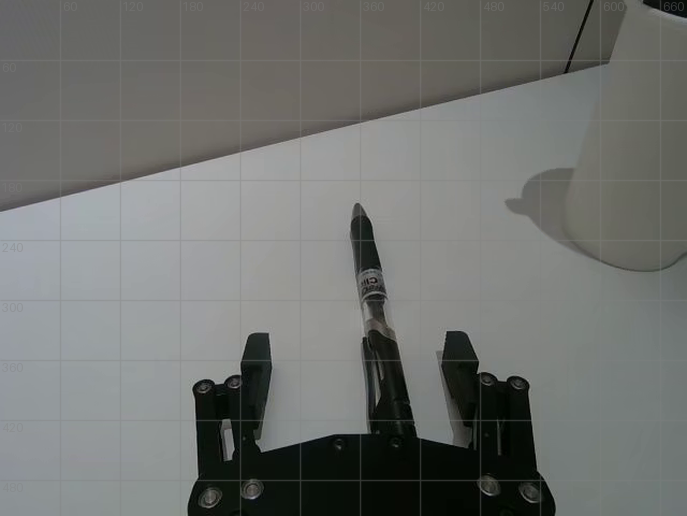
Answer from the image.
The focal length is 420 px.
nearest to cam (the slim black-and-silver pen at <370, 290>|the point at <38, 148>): The slim black-and-silver pen at <370, 290>
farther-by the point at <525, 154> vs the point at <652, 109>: 13.1 cm
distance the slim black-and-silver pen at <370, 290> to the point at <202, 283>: 8.4 cm
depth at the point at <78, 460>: 14.9 cm
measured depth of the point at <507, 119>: 33.5 cm
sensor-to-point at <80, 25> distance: 21.5 cm
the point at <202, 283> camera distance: 21.0 cm
